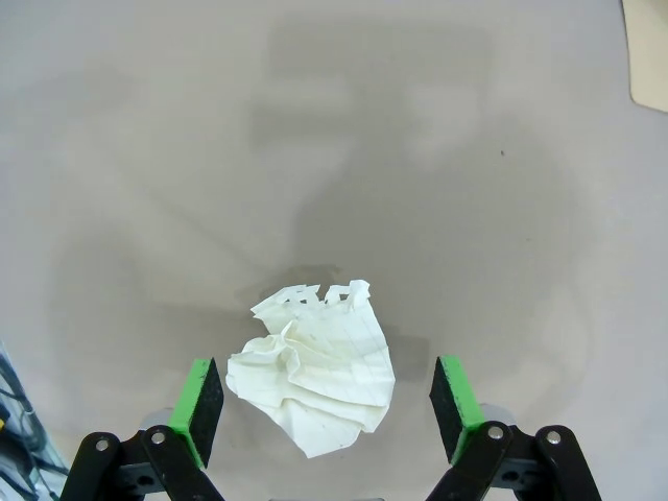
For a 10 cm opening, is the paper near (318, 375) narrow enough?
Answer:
yes
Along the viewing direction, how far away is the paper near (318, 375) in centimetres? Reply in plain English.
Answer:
Looks like 12.9 cm.
